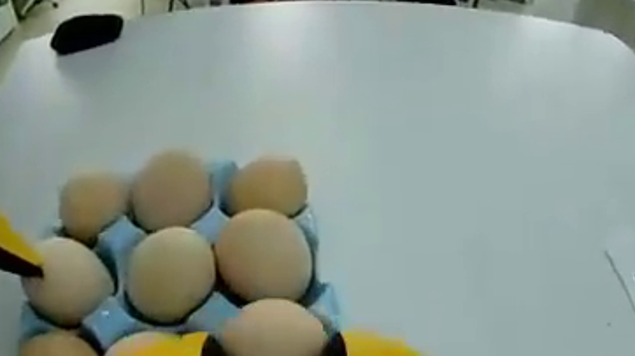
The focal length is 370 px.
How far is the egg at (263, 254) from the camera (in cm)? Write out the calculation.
Actual span ≈ 3.9 cm
Endpoints: (216, 256), (311, 252)
Span in pixels = √((311 - 216)² + (256 - 252)²) = 95 px
Depth = focal length × actual span / span in pixels = 370 × 3.9 / 95 = 15.2 cm
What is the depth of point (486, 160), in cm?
25.6
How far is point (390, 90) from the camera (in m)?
0.323
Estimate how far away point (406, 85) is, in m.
0.330
